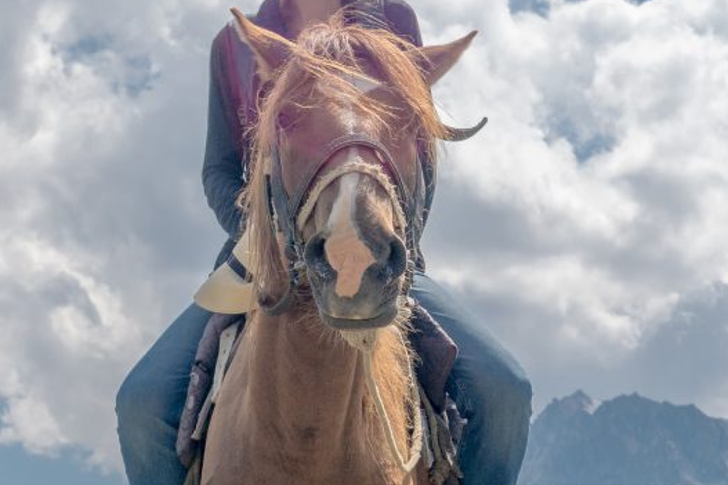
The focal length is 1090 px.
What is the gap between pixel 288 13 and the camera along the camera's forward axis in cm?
601

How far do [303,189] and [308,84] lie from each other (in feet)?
1.52

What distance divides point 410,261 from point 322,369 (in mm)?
625

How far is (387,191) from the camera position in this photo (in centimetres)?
350

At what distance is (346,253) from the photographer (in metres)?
3.29

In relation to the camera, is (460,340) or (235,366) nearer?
(235,366)

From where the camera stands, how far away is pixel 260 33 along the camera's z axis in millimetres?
4027

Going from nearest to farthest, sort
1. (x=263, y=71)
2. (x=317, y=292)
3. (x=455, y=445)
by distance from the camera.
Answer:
(x=317, y=292), (x=263, y=71), (x=455, y=445)

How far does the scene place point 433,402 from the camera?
5.27 m

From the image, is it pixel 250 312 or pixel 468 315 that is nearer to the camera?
pixel 250 312

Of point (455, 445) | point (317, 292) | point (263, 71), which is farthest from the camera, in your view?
point (455, 445)

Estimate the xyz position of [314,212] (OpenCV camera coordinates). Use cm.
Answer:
(-16, -10, 352)

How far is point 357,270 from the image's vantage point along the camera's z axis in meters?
3.26

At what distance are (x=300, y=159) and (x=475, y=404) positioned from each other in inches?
88.5

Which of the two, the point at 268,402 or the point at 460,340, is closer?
the point at 268,402

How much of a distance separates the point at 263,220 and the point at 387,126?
1.77ft

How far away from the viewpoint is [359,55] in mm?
4113

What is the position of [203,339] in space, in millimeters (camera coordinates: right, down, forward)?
(-777, 467, 5212)

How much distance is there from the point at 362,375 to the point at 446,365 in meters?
1.30

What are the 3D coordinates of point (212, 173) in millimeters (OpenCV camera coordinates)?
(-791, -359, 5647)

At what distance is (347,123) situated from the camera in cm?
365

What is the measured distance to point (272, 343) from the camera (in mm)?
4000

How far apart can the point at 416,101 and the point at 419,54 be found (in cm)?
40
